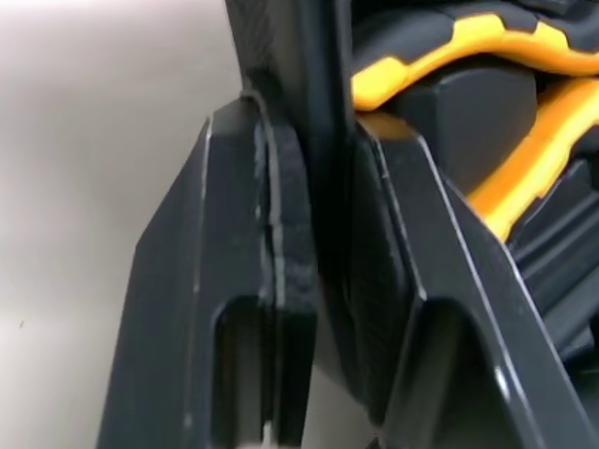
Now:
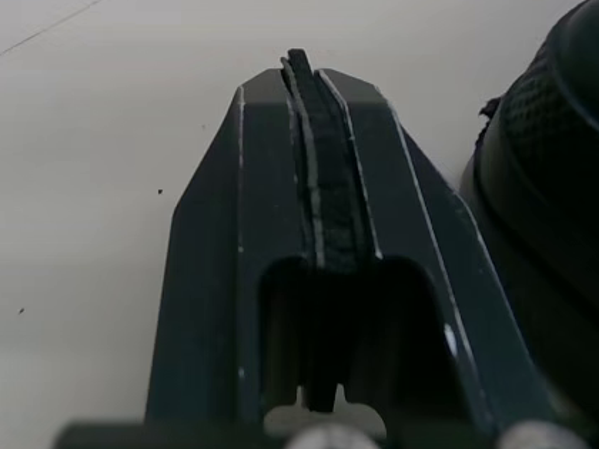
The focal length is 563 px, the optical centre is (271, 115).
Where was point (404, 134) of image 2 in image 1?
on the gripper
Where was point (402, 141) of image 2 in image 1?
on the gripper
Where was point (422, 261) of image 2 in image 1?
on the gripper
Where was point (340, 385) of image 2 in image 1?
on the gripper
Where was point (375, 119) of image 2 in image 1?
on the gripper
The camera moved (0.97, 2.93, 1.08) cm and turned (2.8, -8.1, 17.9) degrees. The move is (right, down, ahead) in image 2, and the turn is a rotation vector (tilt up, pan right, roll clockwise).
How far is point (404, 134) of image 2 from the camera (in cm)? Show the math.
In image 1: it moves with the camera, so can't triangulate
Depth ~ 7.0 cm
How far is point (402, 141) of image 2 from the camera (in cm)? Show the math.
In image 1: it moves with the camera, so can't triangulate
Depth ~ 6.8 cm
